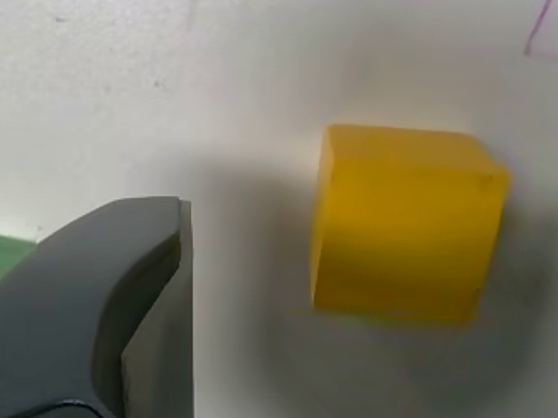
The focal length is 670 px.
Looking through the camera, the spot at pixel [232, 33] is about 18.6 cm away.
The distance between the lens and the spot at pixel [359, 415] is 23.1 cm.
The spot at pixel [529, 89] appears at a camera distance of 19.1 cm.
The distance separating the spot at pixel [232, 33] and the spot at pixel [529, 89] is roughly 7.9 cm.
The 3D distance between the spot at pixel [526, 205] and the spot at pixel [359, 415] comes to 8.7 cm.
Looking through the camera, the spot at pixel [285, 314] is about 21.7 cm away.
